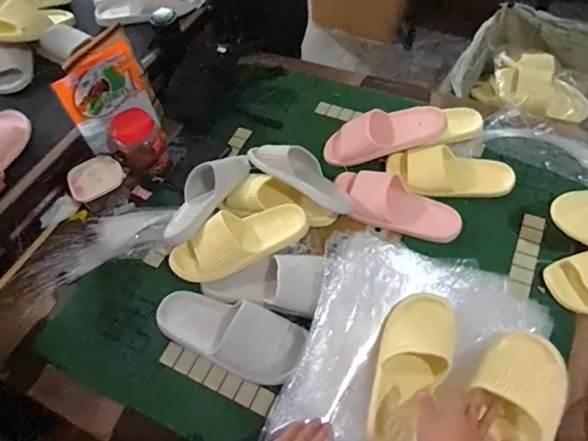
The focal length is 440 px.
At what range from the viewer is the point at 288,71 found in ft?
3.645

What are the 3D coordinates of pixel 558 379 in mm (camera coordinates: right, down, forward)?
(351, 211, 584)

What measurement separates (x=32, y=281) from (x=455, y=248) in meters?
0.811

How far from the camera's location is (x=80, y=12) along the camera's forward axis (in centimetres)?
110.7

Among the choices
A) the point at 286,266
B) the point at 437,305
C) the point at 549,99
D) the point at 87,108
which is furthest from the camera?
the point at 549,99

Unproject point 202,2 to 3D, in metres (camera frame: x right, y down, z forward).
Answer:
(-0.233, -0.557, 1.121)

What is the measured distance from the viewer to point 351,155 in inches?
35.76

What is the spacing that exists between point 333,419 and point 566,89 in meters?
0.965

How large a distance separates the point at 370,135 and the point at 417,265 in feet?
0.945

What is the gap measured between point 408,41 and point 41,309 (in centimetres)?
183.4

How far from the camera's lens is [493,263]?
31.15 inches

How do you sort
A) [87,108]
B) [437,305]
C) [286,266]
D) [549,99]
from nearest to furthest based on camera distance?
1. [437,305]
2. [286,266]
3. [87,108]
4. [549,99]

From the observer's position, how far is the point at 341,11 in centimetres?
205.3

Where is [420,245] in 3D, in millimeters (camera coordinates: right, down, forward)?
(237, 46, 823)

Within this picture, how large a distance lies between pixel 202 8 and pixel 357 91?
454 mm

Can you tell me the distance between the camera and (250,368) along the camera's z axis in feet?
2.423

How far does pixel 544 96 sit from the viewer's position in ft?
3.356

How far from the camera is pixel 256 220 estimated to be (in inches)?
32.86

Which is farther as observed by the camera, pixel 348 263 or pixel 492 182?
pixel 492 182

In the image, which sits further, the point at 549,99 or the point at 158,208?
the point at 549,99

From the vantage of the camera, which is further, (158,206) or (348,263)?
(158,206)

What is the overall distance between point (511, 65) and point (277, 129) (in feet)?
1.956

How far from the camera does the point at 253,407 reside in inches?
27.90
